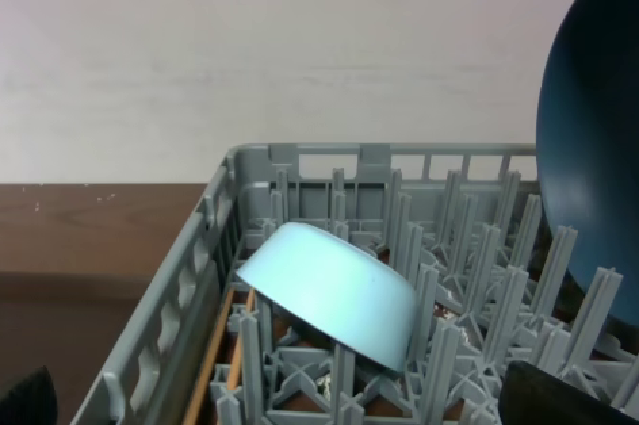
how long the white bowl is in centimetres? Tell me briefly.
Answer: 9.9 cm, roughly.
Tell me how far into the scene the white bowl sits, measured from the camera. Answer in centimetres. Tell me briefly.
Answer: About 23.6 cm.
